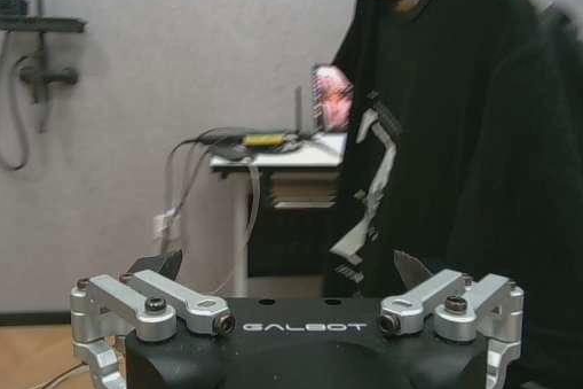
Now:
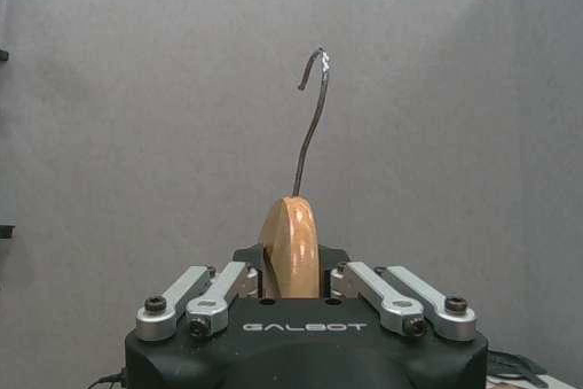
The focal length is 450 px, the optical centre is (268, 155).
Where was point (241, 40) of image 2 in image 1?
out of view
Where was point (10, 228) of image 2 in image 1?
[82, 25]
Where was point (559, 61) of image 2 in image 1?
out of view
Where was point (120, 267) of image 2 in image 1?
[183, 60]
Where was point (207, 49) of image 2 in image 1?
out of view
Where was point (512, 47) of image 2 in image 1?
out of view
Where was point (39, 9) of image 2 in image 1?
out of view
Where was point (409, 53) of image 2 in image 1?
out of view
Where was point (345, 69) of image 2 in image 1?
out of view
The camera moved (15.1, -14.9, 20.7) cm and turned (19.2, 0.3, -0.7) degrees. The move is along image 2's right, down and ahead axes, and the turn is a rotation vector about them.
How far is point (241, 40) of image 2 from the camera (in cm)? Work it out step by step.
Match in image 1: out of view, so can't triangulate
Depth ≈ 153.1 cm
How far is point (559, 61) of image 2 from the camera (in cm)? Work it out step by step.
Match in image 1: out of view, so can't triangulate
Depth ≈ 142.3 cm
